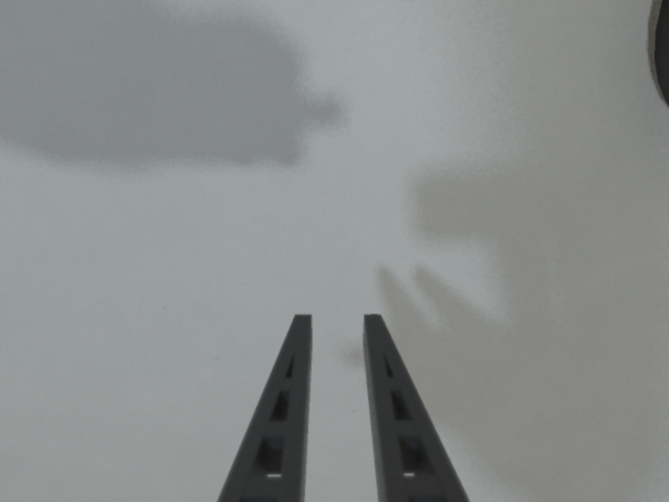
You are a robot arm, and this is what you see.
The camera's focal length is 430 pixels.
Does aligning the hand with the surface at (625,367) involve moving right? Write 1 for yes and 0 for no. 1
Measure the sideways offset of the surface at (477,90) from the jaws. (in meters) 0.056 m to the right
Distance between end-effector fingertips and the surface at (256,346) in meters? 0.148 m
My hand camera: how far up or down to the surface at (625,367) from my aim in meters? 0.114 m down
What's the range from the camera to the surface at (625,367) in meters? 0.254 m
